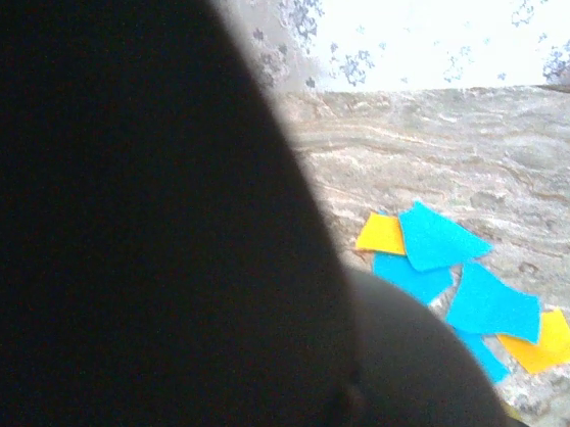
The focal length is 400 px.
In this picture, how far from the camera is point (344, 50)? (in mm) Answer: 473 mm.
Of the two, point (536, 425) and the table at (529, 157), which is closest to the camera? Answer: The nearer one is point (536, 425).
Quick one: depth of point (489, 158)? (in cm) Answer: It's 41 cm away.
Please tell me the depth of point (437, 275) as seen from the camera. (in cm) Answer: Approximately 33 cm.
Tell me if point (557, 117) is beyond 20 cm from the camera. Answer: yes
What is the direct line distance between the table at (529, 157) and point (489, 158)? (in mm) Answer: Somewhere around 40 mm.
